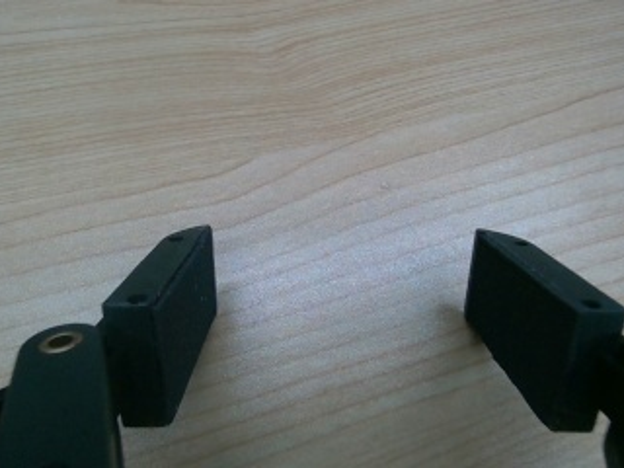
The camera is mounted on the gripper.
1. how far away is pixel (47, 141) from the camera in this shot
Around 0.133 meters.
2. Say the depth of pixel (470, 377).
It's 0.104 meters away.
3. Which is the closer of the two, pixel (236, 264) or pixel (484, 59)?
Pixel (236, 264), I think.
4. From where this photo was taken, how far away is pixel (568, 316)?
I'd estimate 0.063 meters.
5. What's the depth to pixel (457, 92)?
Its depth is about 0.151 meters.
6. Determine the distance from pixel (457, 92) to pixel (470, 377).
It's about 0.098 meters.
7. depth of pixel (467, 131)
It's roughly 0.142 meters from the lens.
